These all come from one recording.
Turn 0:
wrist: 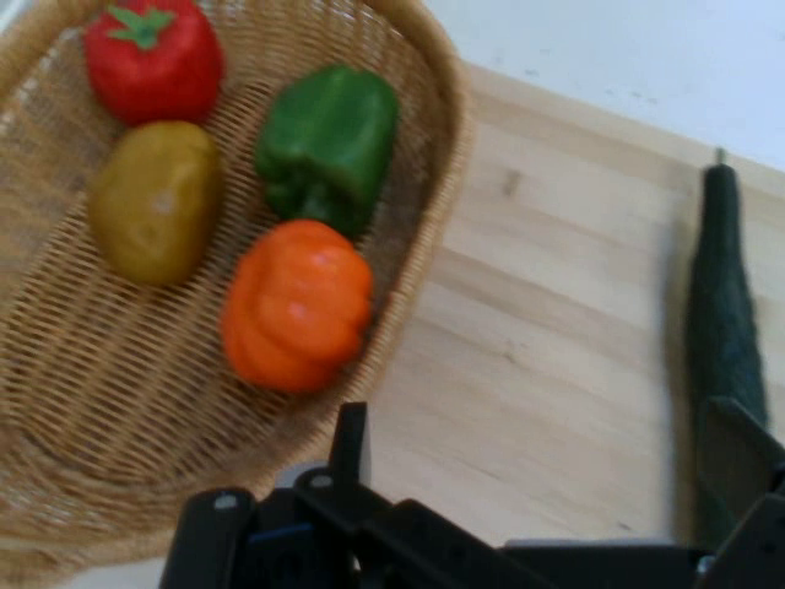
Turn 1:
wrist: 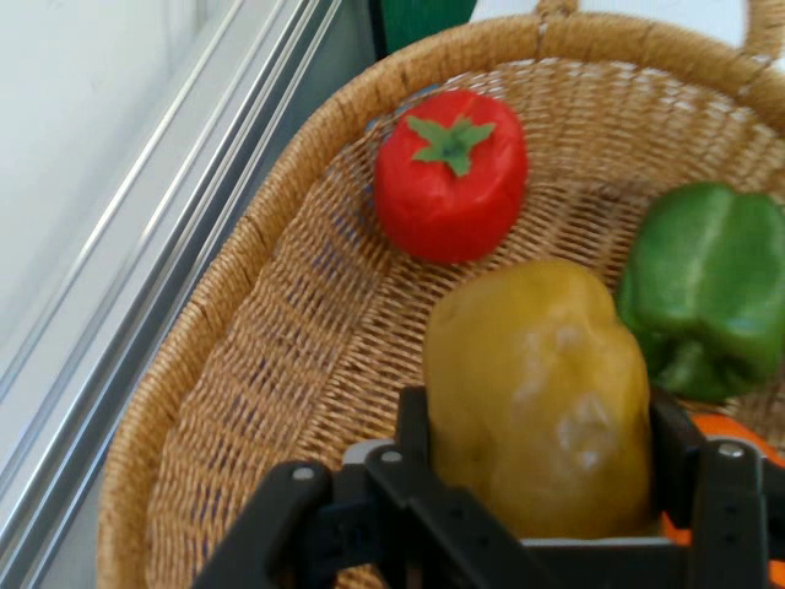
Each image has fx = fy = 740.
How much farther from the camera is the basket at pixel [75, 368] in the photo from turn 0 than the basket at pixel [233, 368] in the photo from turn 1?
7.1 cm.

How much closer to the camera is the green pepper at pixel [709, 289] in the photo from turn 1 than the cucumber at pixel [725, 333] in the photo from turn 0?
8.1 cm.

